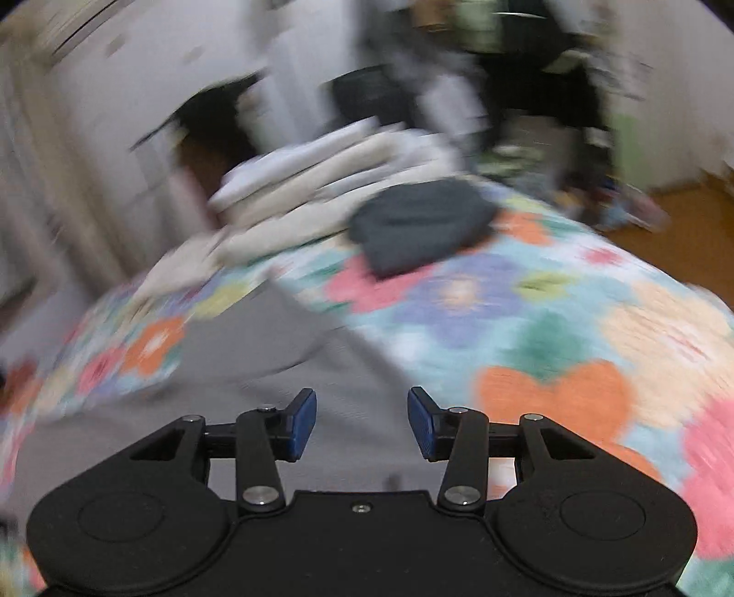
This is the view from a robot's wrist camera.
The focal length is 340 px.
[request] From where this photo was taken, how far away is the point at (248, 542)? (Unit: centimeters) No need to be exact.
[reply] Approx. 4 centimeters
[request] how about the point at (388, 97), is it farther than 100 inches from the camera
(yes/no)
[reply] No
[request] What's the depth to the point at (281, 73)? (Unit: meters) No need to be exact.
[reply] Approx. 1.27 meters
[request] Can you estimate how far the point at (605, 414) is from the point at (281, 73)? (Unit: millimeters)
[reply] Approx. 1710 millimeters
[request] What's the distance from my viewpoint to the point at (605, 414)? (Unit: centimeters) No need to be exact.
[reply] Approx. 18 centimeters
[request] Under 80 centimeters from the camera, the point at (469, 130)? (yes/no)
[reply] No
